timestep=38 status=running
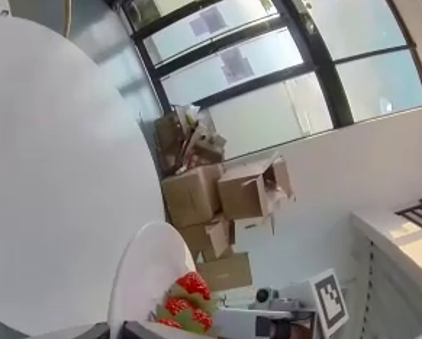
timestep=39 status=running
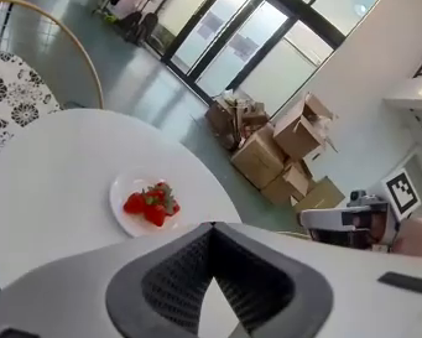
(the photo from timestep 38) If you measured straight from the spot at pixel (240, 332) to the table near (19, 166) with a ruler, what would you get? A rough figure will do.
0.3 m
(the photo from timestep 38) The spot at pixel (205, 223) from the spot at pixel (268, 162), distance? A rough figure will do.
Looks like 1.1 m.
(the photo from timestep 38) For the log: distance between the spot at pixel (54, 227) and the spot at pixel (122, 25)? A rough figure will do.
Best guess: 4.3 m.
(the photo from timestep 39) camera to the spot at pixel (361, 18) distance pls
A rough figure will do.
Close to 2.1 m.
